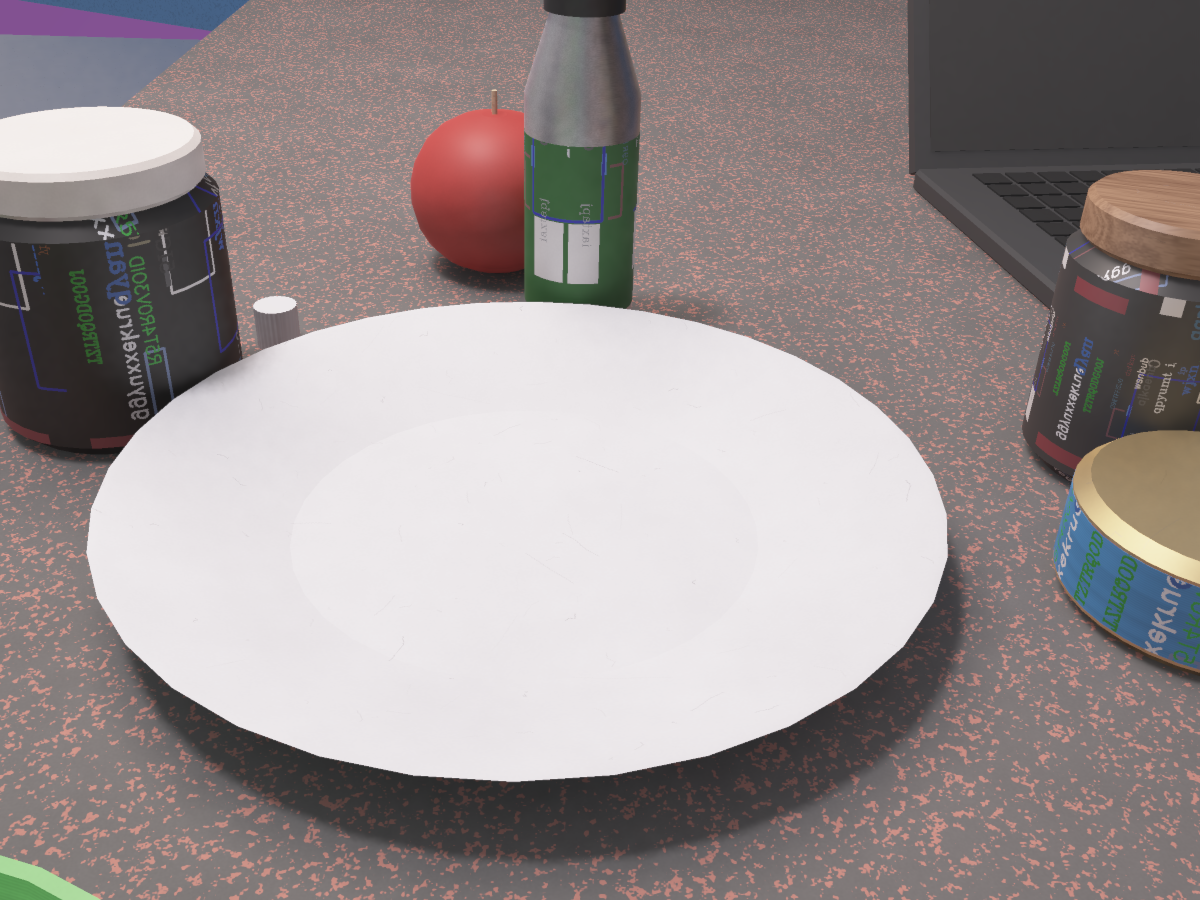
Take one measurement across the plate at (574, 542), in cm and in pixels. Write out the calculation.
Real size ≈ 23.7 cm
Edges: (88, 542), (946, 542)
Apparent size = 946 - 88 = 858 px
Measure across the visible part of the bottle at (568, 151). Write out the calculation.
Real size ≈ 4.3 cm
Edges: (524, 150), (638, 155)
Apparent size = √((638 - 524)² + (155 - 150)²) = 114 px
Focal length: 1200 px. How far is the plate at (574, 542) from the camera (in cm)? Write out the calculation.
Distance from the camera = focal length × real size / apparent size = 1200 × 23.7 / 858 = 33.1 cm
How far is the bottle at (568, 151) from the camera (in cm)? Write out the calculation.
Distance from the camera = focal length × real size / apparent size = 1200 × 4.3 / 114 = 45.3 cm
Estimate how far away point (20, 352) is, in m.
0.385
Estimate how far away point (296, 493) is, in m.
0.383
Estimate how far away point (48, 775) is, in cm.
28.6
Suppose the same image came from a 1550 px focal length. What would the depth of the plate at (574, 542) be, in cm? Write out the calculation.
Distance from the camera = focal length × real size / apparent size = 1550 × 23.7 / 858 = 42.8 cm
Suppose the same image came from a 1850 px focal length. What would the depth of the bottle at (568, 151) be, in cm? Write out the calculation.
Distance from the camera = focal length × real size / apparent size = 1850 × 4.3 / 114 = 69.8 cm
